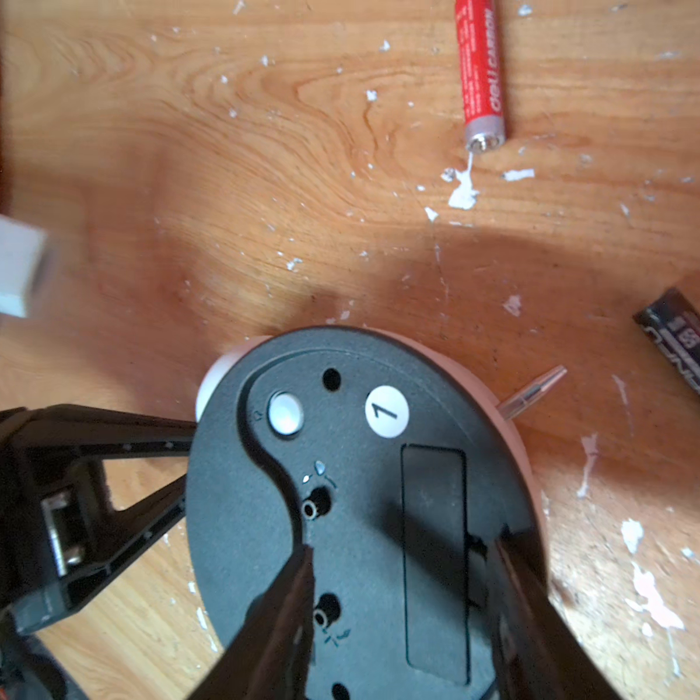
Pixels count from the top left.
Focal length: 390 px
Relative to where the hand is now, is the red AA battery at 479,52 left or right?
right

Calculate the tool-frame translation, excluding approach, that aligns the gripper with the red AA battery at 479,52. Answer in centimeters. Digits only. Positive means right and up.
2.4, 11.0

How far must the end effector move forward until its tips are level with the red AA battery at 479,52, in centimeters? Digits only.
9.5

